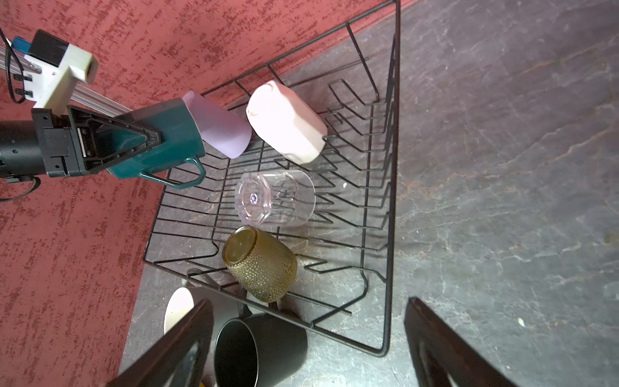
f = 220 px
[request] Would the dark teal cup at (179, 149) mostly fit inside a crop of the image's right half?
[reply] no
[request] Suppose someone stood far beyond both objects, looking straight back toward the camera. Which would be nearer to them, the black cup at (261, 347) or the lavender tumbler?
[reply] the lavender tumbler
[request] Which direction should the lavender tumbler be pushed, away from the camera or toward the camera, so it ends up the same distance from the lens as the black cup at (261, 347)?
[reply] toward the camera
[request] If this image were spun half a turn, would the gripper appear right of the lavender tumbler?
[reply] no
